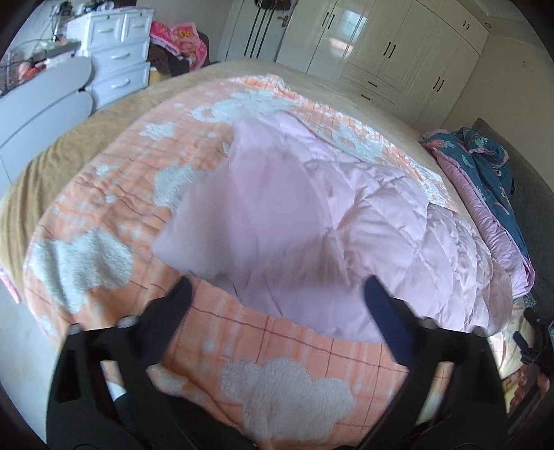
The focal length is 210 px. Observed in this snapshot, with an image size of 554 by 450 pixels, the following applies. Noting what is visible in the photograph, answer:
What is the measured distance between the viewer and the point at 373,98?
2151 mm

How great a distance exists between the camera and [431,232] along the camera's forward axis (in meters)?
0.21

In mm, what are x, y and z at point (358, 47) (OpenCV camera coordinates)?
(952, -2007, 1726)

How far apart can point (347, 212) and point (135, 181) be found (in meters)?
0.26

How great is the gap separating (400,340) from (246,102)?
59.1 centimetres

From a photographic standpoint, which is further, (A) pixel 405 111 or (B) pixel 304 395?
(A) pixel 405 111

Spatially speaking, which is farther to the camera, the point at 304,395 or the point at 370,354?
the point at 370,354

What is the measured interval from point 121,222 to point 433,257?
1.109 feet

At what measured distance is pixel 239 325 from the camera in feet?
0.58

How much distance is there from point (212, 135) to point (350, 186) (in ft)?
0.89

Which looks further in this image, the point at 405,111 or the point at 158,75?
the point at 405,111

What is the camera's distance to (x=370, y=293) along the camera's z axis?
3.89 inches

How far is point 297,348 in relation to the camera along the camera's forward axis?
0.590 ft

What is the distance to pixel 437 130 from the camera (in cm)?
120.6

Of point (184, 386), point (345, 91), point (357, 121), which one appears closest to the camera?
point (184, 386)

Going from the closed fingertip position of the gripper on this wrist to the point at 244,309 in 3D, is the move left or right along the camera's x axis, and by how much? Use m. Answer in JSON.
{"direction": "left", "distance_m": 0.030}

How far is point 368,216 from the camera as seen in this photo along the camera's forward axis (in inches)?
7.19

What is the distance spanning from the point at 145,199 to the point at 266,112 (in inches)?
15.81

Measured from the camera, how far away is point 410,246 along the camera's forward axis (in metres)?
0.17

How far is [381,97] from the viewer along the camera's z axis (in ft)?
6.92

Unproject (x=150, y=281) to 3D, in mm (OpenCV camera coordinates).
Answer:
(-111, 54, 159)

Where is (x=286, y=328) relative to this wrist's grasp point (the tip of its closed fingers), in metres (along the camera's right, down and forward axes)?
(0.009, 0.071, 0.059)

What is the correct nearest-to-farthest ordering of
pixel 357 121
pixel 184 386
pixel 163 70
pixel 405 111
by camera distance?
pixel 184 386, pixel 357 121, pixel 163 70, pixel 405 111

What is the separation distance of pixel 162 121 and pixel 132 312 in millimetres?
352

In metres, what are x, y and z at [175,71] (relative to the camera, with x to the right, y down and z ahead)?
(-0.736, -1.080, 1.131)

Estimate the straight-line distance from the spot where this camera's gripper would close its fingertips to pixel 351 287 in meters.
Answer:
0.05

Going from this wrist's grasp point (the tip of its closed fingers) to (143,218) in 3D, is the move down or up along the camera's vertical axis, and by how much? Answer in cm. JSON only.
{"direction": "up", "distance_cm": 3.7}
